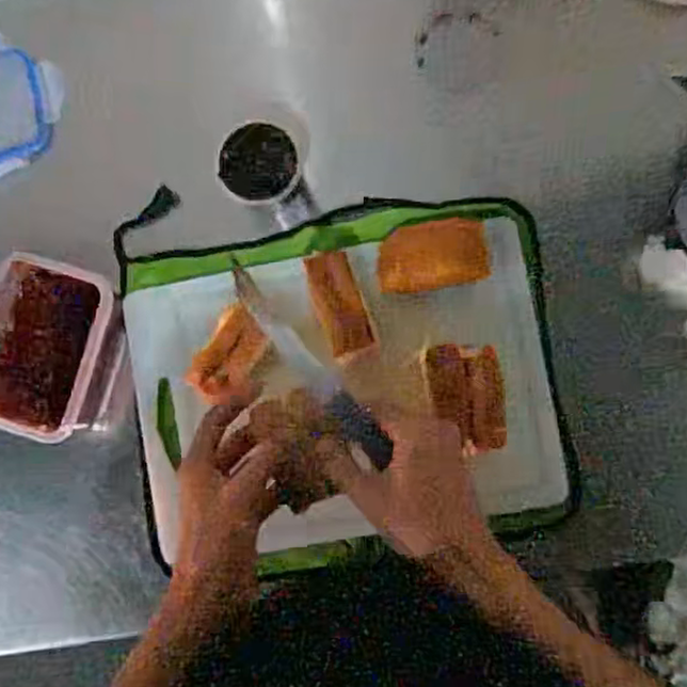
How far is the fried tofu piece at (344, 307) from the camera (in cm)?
58.6
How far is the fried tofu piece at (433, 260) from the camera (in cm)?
60.2
